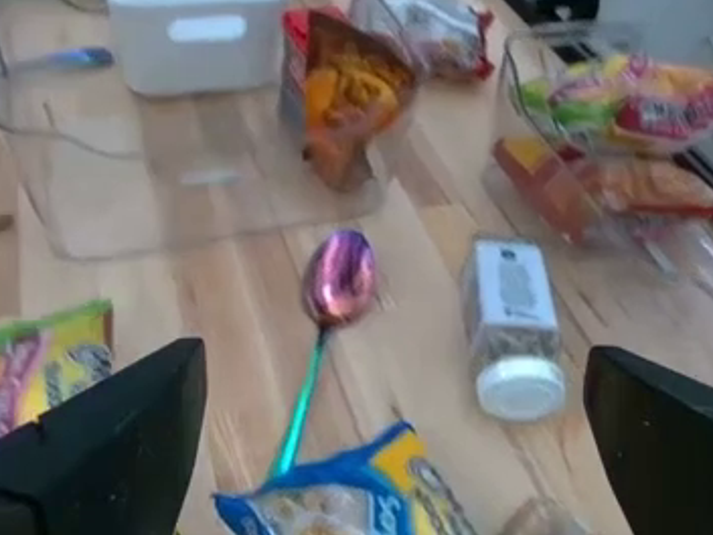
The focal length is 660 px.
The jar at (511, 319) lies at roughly 358 millimetres from the camera.
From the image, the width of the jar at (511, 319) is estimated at 48 millimetres.
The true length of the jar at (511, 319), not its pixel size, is 107 millimetres.
